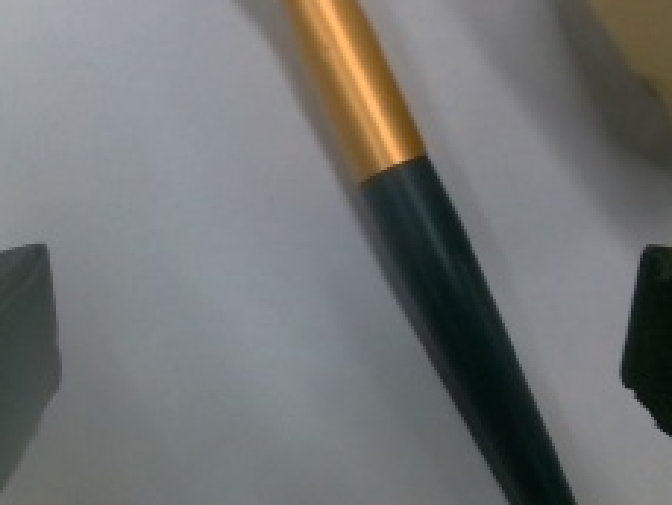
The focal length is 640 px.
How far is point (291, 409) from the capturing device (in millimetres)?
142

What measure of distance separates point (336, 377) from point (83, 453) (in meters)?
0.06

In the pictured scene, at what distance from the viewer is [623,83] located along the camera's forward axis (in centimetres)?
15.3

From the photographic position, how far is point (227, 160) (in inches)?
5.76

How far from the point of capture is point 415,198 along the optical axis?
0.13 meters

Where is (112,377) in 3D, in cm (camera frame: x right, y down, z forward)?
(-5.0, 2.8, 14.1)

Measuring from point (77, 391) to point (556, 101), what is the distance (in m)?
0.13

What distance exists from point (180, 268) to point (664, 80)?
0.11 metres

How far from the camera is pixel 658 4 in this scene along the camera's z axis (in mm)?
129

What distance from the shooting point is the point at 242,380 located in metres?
0.14

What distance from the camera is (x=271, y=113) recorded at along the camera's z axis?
5.83 inches

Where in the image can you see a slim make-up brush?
(397, 186)

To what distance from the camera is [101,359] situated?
14.1 centimetres

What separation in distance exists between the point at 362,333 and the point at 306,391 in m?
0.02

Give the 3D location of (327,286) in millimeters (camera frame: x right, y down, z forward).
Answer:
(-2, 8, 145)
